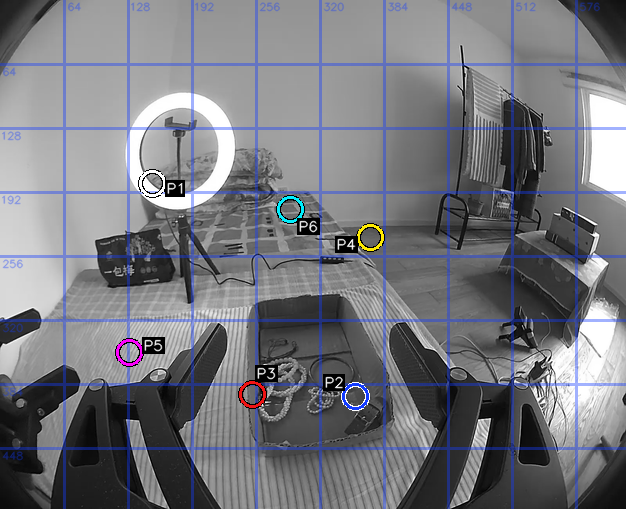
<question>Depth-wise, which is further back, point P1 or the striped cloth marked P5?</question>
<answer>Point P1</answer>
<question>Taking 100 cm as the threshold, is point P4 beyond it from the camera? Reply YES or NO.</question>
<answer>YES</answer>
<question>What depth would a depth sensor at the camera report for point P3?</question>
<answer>26.2 cm</answer>
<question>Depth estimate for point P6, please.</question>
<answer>127.1 cm</answer>
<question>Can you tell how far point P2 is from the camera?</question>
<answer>30.1 cm</answer>
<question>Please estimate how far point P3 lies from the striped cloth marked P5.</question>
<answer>28.5 cm</answer>
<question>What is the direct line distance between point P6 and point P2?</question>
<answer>109.0 cm</answer>
